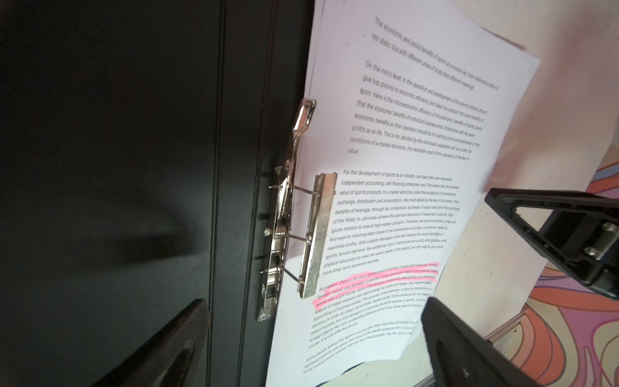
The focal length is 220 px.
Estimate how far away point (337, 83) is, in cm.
11.7
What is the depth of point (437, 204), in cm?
20.2
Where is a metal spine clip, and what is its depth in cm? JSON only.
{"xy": [314, 234], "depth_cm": 11.3}
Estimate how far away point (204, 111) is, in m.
0.094
